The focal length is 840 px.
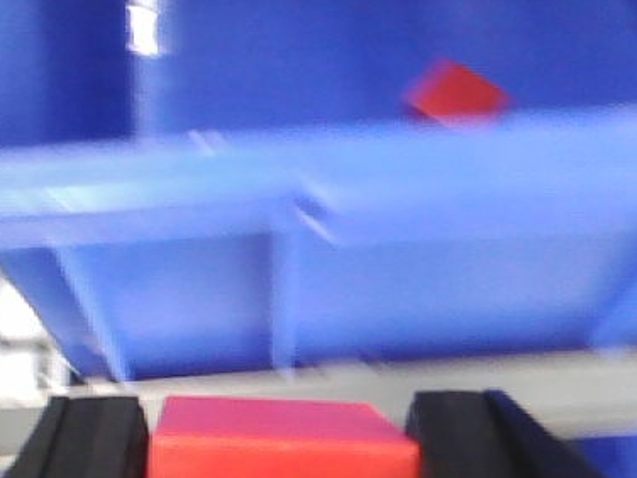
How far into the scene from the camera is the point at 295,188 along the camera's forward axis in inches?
8.86

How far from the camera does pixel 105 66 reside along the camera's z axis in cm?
45.9

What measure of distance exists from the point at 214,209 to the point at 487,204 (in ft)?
0.24

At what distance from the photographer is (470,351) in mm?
349

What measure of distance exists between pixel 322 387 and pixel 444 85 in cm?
17.2

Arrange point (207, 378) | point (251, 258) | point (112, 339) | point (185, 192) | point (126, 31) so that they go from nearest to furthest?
point (185, 192) → point (251, 258) → point (112, 339) → point (207, 378) → point (126, 31)

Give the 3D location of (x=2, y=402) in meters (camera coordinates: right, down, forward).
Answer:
(-0.133, 0.069, 0.349)

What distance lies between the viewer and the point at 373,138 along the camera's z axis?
23.3 cm

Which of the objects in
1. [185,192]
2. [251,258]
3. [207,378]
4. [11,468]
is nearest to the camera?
[11,468]

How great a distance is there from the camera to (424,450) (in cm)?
9.9

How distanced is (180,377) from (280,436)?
25.8 cm

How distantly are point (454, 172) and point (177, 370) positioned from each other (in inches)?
6.53

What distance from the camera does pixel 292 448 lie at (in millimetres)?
98

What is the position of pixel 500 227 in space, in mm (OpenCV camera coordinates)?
(52, -3, 242)

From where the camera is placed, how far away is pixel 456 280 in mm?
288

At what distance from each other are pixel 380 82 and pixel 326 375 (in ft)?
0.63

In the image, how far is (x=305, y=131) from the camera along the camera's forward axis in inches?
17.64

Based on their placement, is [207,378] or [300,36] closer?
[207,378]

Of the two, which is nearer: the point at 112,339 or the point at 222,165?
the point at 222,165

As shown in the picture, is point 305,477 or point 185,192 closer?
point 305,477

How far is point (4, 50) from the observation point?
300mm

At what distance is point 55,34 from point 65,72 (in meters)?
0.02

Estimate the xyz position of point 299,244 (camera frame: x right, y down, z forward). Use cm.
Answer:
(-0.6, 0.2, 25.0)
